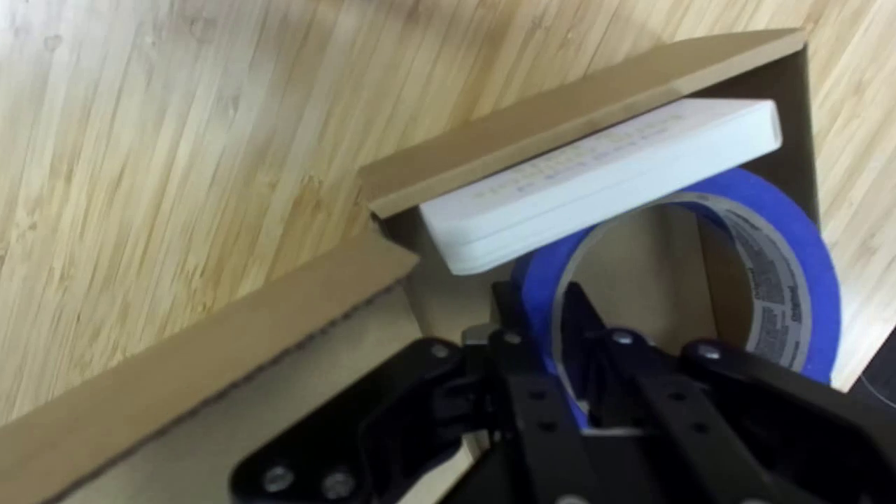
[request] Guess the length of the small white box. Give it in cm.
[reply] 9.5 cm
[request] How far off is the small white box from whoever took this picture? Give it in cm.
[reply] 13.5 cm
